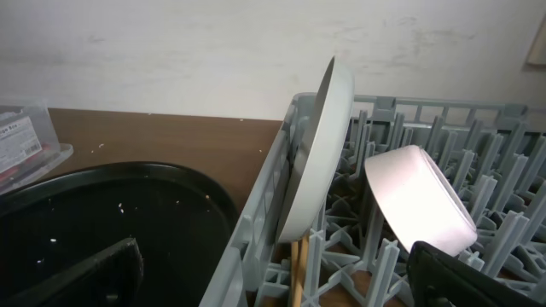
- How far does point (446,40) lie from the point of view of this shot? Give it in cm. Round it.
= 51
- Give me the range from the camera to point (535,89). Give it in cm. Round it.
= 52
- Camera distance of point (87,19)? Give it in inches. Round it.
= 24
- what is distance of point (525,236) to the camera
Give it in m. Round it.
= 0.29
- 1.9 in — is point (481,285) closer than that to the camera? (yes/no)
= no
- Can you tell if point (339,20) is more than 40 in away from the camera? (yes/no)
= no
